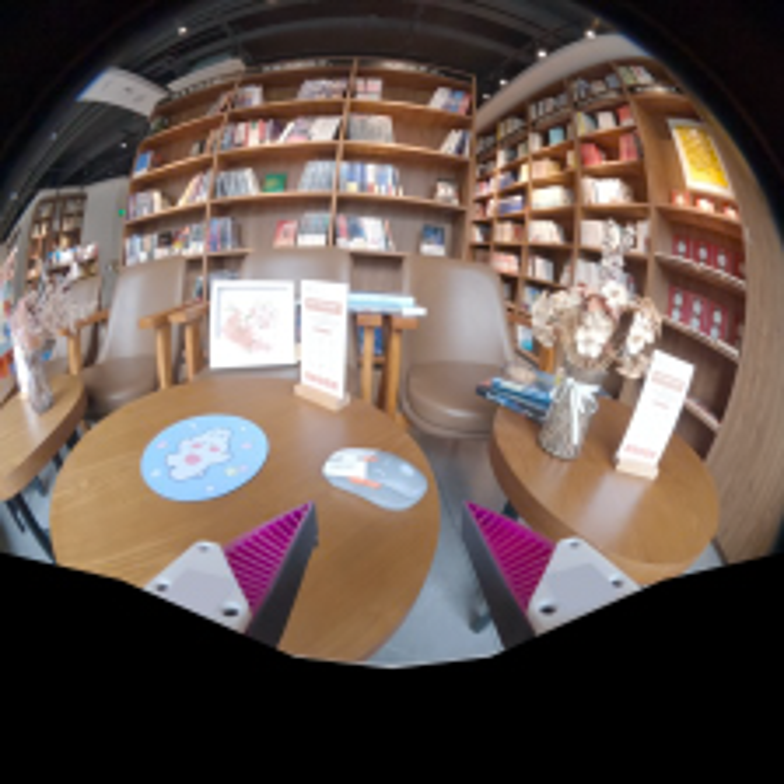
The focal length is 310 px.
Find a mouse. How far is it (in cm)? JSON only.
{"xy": [386, 481], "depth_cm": 33.3}
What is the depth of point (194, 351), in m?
0.852
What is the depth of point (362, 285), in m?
2.120
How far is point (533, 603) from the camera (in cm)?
6.5
